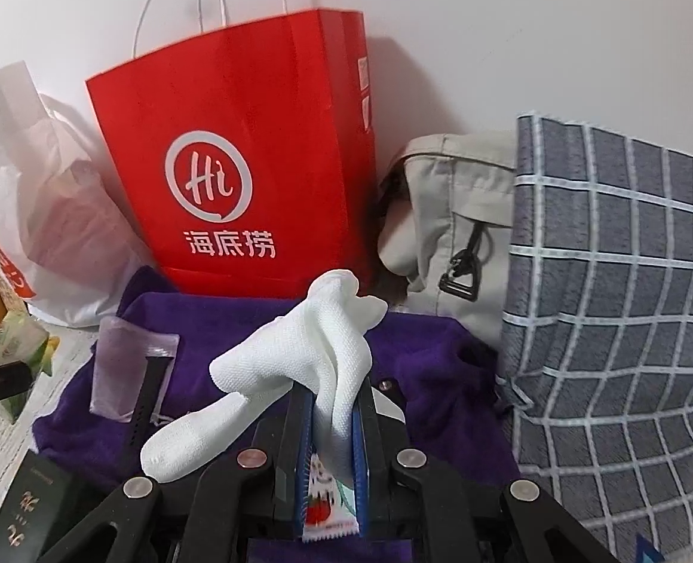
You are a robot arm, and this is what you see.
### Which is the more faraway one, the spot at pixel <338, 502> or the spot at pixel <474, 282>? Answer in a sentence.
The more distant is the spot at pixel <474, 282>.

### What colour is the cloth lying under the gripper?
Purple

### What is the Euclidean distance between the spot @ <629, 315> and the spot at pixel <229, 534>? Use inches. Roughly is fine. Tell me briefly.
Estimated: 10 inches.

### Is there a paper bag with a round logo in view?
Yes, there is

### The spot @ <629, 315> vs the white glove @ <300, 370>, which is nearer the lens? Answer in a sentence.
The white glove is nearer.

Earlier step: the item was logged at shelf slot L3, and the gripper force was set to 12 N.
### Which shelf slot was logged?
The item was logged at shelf slot L3.

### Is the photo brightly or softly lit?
Softly lit, with mild shadows

